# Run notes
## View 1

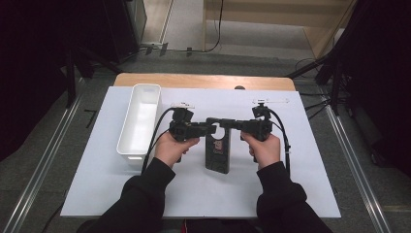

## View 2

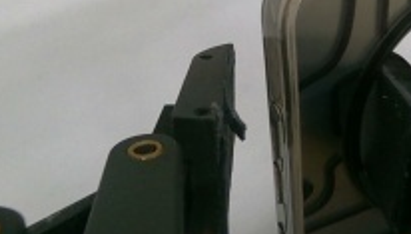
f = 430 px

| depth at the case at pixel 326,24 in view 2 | 3 in |
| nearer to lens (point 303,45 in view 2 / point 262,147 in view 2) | point 303,45 in view 2 |
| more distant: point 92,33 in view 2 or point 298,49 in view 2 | point 92,33 in view 2 |
